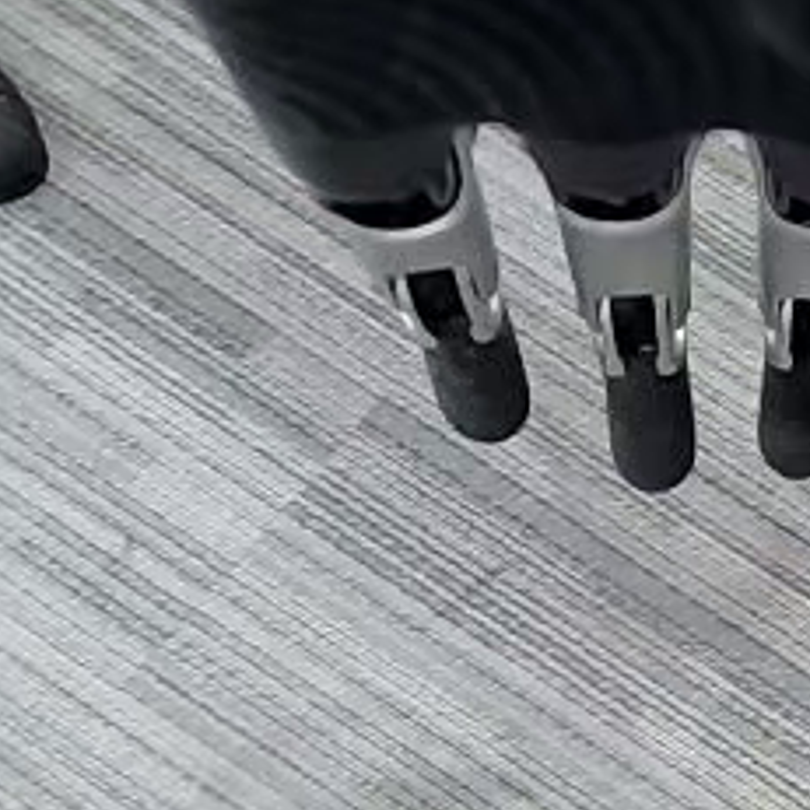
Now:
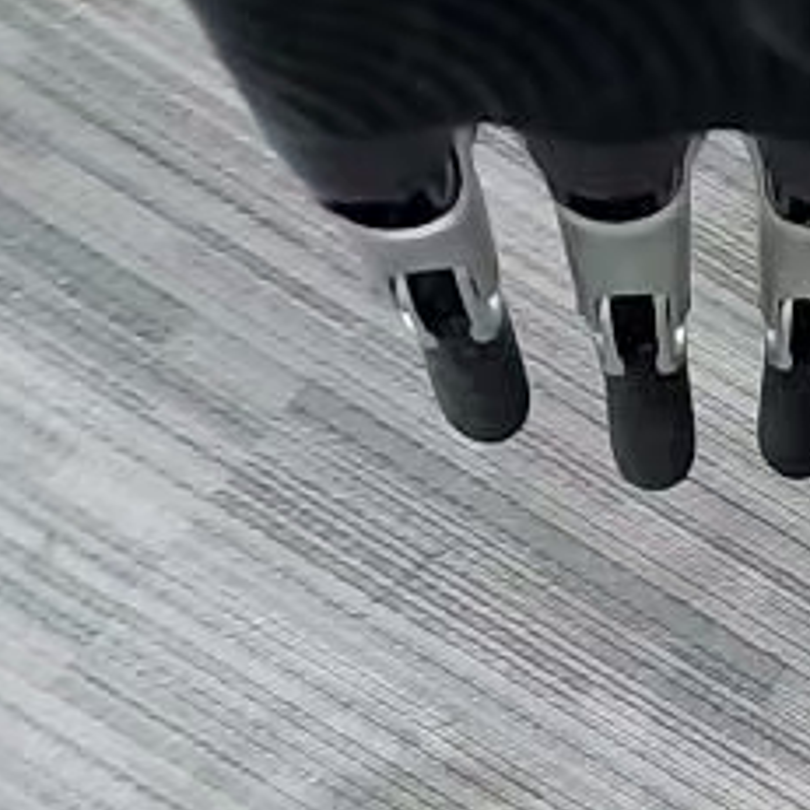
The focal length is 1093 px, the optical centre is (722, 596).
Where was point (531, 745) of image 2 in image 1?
[583, 762]
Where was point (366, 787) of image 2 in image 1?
[422, 796]
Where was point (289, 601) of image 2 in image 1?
[354, 611]
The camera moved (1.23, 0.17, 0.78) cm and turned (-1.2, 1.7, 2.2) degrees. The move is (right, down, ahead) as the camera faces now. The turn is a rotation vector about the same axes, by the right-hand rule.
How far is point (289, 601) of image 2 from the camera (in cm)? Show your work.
Match in image 1: (354, 611)
Lens distortion: small
Corrected for the turn = (354, 611) rotated by (1.2, -1.7, -2.2) degrees = (318, 603)
Shift in x = 318 - 289 = 29 px
Pixels from centre = 318 - 722 = -404 px
Depth = (focal length * move right - pixels from centre * move ahead) / shift = (1093 * 1.23 - (-404) * 0.78) / 29 = (1344.39 - (-315.12)) / 29 = 1659.51 / 29 = 57.2 cm
